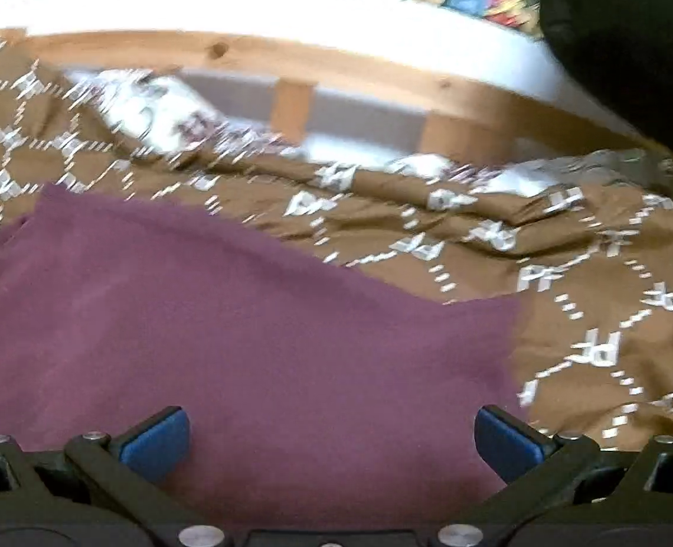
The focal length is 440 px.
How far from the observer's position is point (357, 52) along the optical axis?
0.50 metres

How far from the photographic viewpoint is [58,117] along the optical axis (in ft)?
1.38

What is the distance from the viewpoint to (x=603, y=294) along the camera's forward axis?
0.923ft

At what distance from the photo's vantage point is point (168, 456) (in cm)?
11.3

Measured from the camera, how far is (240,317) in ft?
0.92

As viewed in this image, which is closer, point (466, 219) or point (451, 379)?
point (451, 379)

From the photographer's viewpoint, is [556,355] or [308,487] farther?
[556,355]

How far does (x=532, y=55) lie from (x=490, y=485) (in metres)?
0.56

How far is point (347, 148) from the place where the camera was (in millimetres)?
568

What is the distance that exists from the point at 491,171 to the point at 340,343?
0.31m

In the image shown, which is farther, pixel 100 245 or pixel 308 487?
pixel 100 245

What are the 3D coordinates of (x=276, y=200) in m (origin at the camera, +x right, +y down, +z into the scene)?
(-0.050, -0.062, 0.369)

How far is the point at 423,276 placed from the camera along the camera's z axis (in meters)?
0.33

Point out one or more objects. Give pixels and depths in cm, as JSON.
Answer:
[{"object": "wooden-framed bed", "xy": [351, 67], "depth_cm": 50.3}, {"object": "maroon garment", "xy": [221, 321], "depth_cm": 27.6}]

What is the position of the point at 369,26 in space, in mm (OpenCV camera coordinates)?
(45, -336, 533)

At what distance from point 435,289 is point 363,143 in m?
0.31

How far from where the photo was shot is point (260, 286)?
30.5cm

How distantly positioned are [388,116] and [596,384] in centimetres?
41.8
